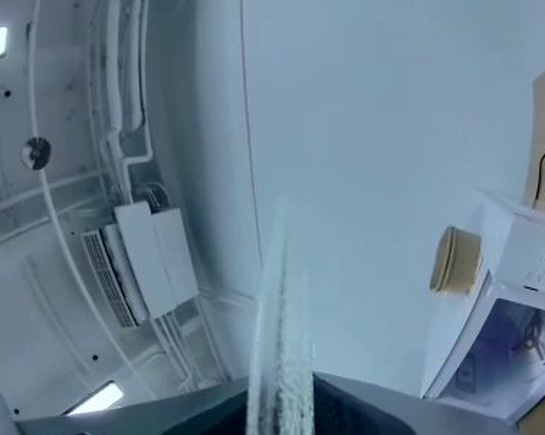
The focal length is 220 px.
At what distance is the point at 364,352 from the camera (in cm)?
123.4

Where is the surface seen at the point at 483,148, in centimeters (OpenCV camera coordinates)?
(82.0, -32.8, 65.4)

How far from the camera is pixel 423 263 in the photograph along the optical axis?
0.905m

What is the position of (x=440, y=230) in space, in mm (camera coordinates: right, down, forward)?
(759, 25, 830)

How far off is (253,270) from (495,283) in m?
1.635

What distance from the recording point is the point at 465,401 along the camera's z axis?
0.831 feet

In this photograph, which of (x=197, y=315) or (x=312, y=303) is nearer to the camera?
(x=312, y=303)

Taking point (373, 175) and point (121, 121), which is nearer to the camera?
point (373, 175)

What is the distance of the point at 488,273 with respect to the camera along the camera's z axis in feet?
0.696

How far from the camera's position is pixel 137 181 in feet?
5.982

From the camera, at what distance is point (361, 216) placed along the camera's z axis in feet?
3.517

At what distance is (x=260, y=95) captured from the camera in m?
1.276

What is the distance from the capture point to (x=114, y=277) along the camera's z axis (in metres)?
1.461

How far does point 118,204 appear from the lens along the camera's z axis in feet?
5.310

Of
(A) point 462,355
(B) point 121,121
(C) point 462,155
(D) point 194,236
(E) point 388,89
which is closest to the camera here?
(A) point 462,355

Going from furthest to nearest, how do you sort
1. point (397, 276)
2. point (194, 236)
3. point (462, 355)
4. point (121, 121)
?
point (194, 236) > point (121, 121) > point (397, 276) > point (462, 355)

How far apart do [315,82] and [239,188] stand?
0.841 meters

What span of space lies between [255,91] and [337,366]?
2065 millimetres

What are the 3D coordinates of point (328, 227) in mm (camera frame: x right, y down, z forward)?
(315, 51, 1209)

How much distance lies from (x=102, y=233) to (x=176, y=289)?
0.792m

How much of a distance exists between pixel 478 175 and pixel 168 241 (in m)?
2.070

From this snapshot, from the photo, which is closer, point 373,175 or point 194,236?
point 373,175

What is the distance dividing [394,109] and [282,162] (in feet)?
2.170
